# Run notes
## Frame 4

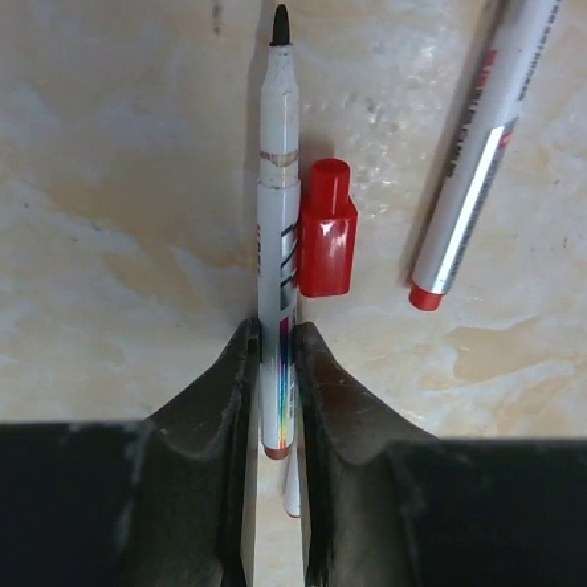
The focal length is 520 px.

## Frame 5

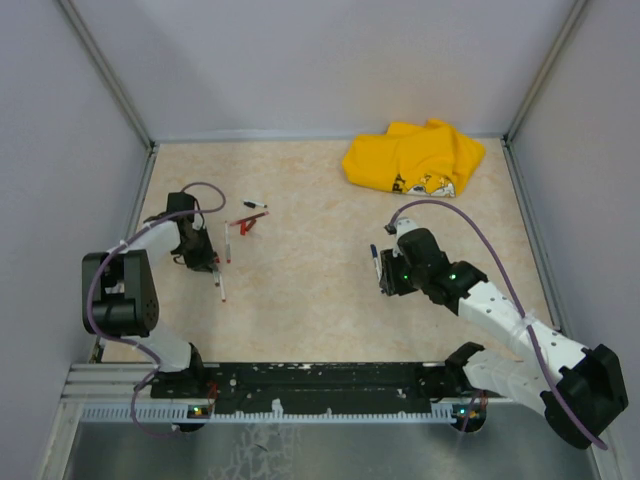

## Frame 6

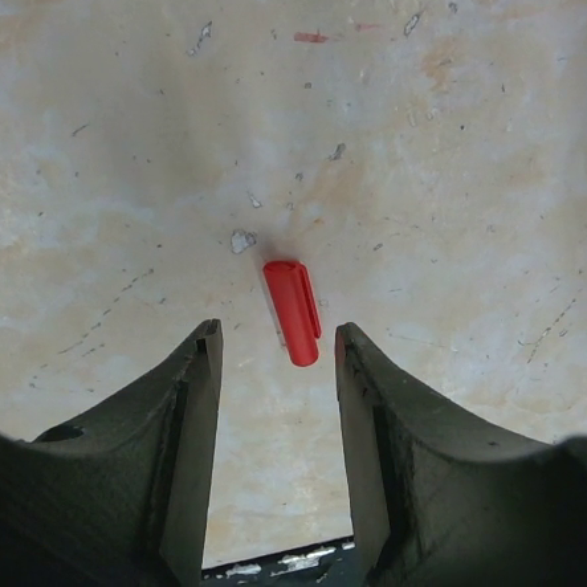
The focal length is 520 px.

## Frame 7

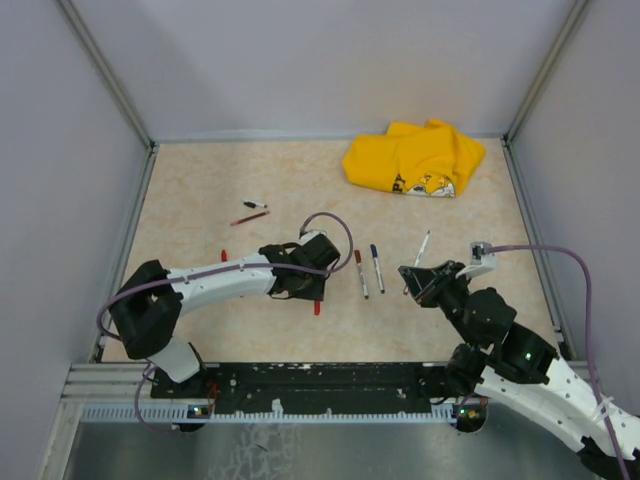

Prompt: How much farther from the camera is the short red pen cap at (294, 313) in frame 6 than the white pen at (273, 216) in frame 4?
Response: 0.063 metres.

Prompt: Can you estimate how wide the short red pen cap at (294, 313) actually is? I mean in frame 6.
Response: 0.014 metres.

